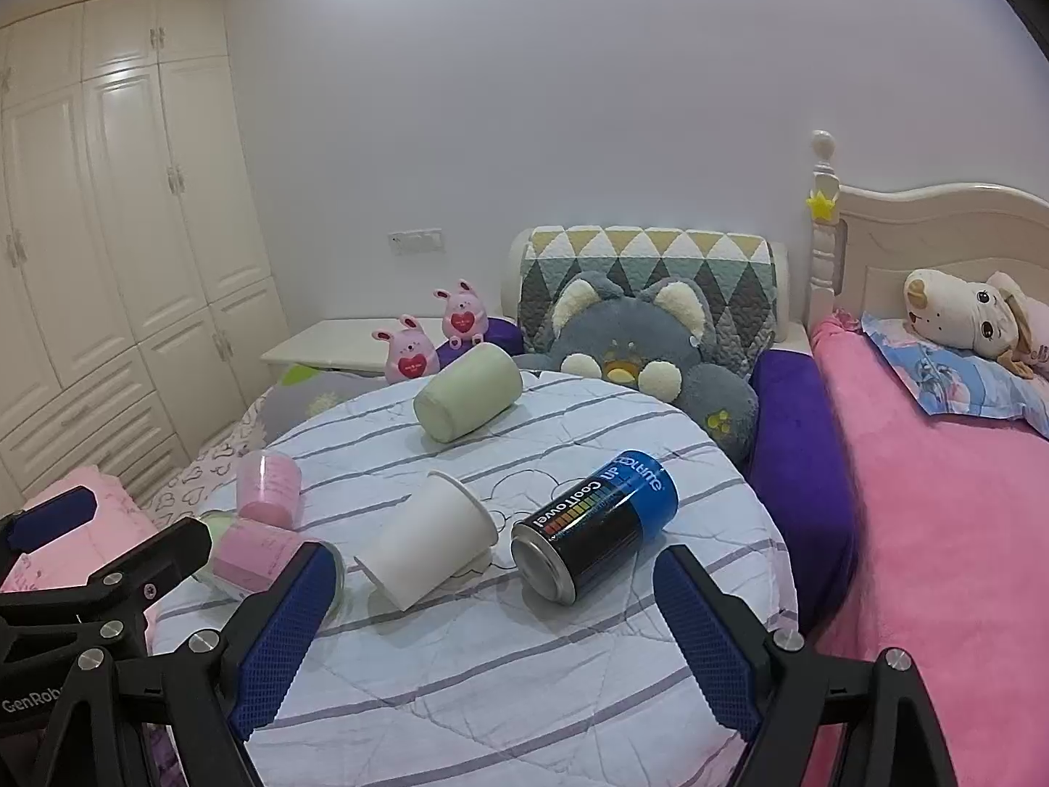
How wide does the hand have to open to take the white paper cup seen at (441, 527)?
60 millimetres
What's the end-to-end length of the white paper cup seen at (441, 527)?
90 millimetres
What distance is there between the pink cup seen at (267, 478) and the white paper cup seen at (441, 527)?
192 millimetres
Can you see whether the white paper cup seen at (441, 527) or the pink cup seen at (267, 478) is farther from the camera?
the pink cup
